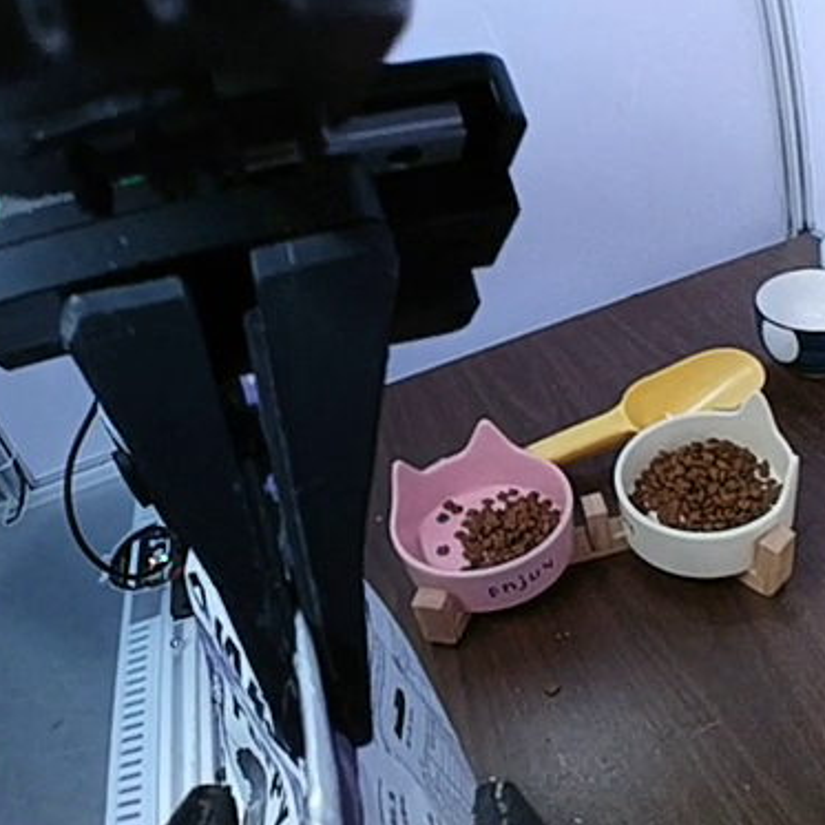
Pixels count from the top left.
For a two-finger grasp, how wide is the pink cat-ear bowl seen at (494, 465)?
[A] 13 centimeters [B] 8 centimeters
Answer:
A
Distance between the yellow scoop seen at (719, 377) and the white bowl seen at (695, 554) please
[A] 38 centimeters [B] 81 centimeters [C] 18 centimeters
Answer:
C
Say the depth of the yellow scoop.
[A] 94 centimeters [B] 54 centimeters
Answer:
B
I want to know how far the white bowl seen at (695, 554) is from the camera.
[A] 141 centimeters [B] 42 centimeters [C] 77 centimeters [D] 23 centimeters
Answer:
B
